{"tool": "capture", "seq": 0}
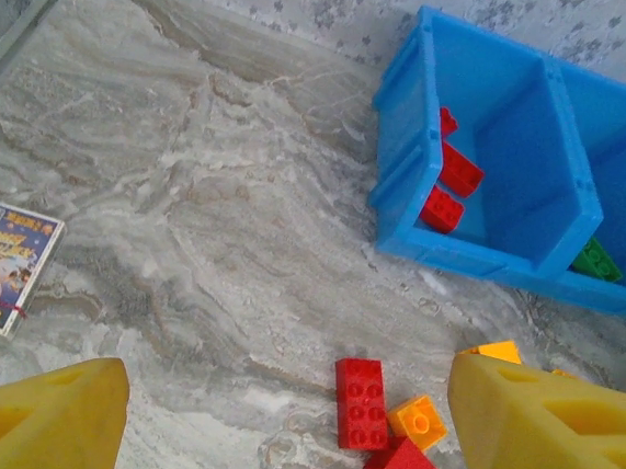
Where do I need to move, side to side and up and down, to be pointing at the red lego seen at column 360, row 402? Right 5.6 cm, down 19.1 cm
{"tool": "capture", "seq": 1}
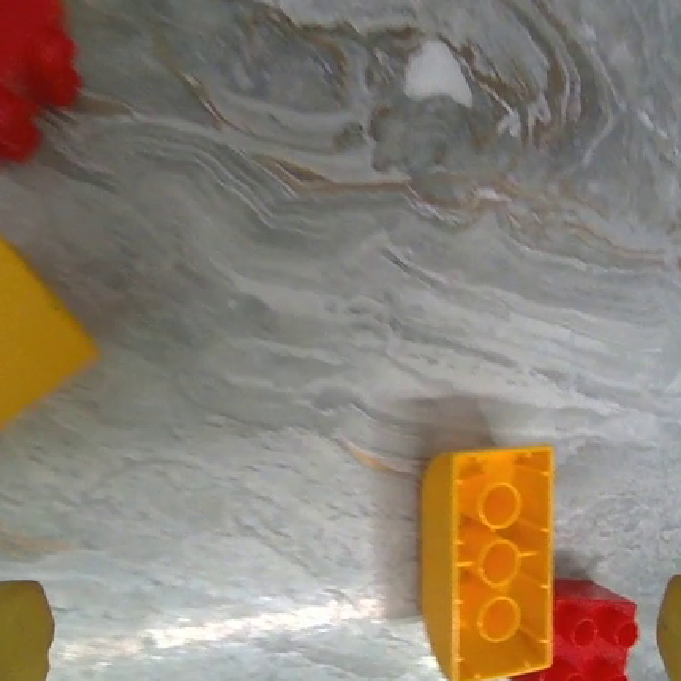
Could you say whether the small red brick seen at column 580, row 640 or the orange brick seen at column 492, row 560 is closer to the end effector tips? The orange brick
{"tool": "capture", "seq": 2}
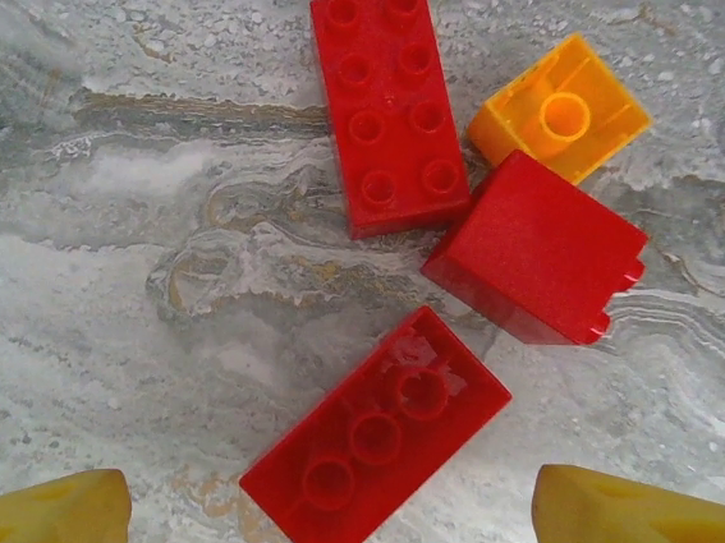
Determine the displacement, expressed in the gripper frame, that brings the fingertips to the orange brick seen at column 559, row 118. Right 6.1 cm, up 6.0 cm, forward 7.4 cm
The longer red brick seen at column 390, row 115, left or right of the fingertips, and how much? Right 1.6 cm
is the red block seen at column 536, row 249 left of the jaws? No
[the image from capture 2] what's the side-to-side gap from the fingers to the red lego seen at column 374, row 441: Right 1.1 cm
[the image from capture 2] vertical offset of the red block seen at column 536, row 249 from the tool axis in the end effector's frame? Up 3.3 cm
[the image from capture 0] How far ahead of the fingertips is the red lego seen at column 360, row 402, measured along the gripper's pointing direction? About 16.2 cm
